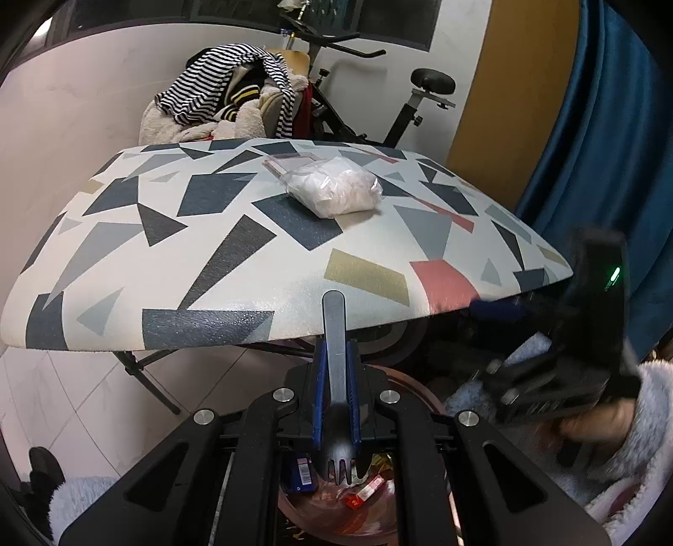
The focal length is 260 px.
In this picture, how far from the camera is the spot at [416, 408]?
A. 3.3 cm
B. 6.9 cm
B
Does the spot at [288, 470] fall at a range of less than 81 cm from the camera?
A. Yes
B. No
A
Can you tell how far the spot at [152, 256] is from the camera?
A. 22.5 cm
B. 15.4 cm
A
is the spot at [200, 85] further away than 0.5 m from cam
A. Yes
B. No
A
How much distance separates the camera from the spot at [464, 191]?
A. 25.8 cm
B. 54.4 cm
B
